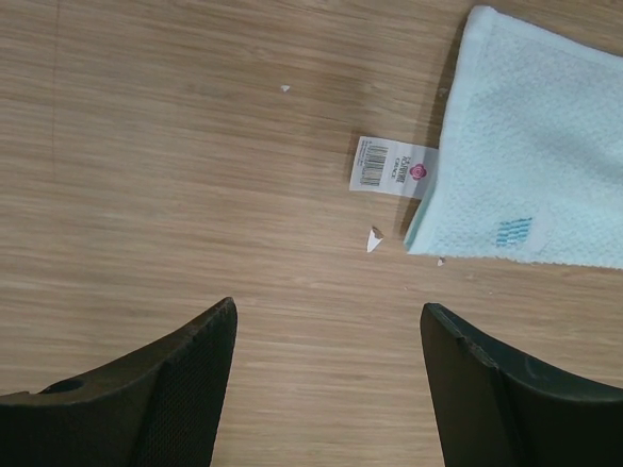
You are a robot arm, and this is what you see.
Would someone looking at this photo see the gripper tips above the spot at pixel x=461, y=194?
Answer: no
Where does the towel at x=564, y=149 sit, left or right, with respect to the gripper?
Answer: right
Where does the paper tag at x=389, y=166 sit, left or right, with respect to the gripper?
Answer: right
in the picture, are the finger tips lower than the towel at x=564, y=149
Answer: yes
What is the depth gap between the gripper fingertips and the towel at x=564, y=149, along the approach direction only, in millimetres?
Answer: 115 millimetres
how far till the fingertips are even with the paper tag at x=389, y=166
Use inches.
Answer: 4.2 inches
